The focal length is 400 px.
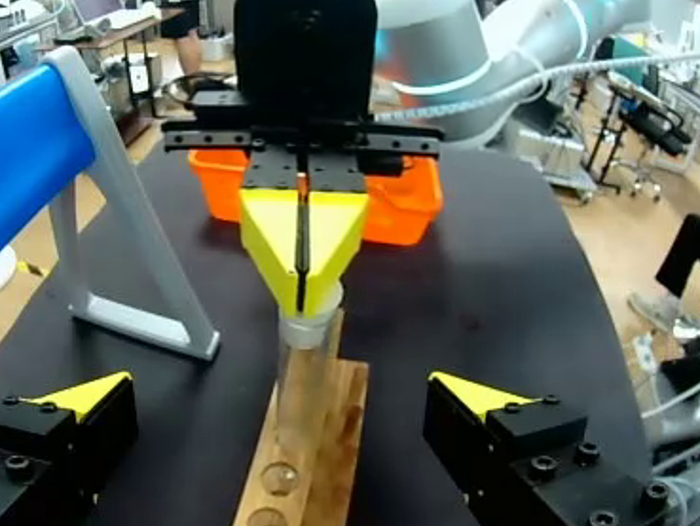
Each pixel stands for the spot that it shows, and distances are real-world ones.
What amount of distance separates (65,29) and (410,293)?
276.7 centimetres

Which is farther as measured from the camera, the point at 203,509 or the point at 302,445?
the point at 203,509

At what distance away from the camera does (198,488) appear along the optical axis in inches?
10.28

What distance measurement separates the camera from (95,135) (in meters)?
0.20

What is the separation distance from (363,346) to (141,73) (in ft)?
8.90

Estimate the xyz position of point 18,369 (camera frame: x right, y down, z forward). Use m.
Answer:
(-0.318, 0.115, 0.288)

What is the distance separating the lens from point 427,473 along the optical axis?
0.30m

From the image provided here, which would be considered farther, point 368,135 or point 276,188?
point 368,135

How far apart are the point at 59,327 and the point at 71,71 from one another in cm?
28.1

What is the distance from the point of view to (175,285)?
11.38 inches

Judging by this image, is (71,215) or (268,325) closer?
(71,215)

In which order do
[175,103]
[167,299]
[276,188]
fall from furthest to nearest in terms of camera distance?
[175,103] > [167,299] > [276,188]

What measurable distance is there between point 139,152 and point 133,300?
6.660ft

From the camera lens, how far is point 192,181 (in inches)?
21.21

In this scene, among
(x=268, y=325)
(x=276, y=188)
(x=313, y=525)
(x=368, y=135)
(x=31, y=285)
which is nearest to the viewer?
(x=276, y=188)

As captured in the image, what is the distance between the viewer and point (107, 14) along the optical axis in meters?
1.55

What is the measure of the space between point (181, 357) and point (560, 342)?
40.1cm

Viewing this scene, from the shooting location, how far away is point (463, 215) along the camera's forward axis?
1.822 ft

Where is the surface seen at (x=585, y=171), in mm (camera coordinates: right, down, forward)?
(1544, -537, 2238)

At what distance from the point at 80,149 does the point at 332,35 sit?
158 mm

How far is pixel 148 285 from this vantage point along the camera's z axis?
1.297 feet

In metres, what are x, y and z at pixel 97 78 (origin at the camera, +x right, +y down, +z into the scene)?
(-1.573, -1.176, 2.001)

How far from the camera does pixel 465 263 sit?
0.48 meters
